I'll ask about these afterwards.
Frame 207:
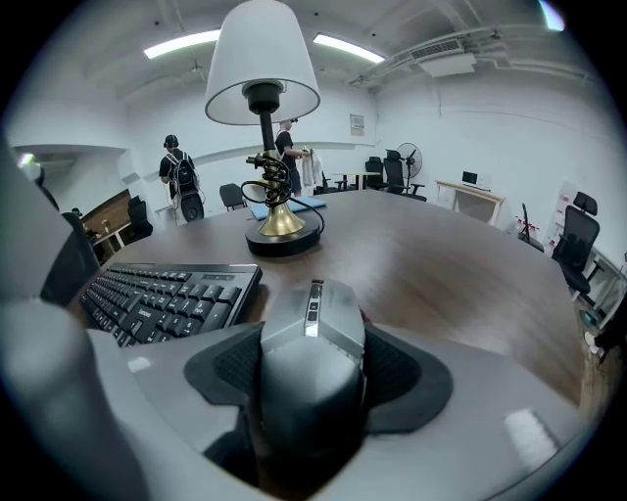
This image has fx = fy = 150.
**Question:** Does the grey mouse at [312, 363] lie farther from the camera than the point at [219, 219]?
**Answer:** Nope

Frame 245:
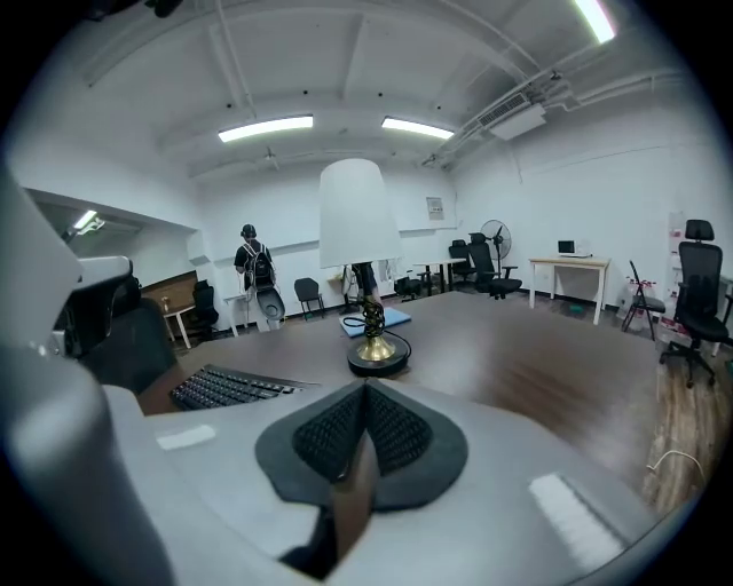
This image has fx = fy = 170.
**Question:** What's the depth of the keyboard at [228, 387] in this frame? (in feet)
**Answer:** 0.9

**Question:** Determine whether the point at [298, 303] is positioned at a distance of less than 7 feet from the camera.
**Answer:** Nope

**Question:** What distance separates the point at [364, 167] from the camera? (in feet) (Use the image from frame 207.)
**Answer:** 13.2

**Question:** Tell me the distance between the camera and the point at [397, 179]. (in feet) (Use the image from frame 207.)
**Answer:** 7.3

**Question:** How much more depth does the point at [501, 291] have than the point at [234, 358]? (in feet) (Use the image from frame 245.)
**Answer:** 5.1

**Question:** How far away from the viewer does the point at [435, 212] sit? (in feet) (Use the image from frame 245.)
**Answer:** 13.3

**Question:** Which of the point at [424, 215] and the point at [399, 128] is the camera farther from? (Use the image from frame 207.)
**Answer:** point at [399, 128]

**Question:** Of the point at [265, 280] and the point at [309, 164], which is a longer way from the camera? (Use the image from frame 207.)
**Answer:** point at [309, 164]

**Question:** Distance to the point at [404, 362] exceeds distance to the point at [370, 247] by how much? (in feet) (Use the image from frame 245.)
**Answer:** 0.3

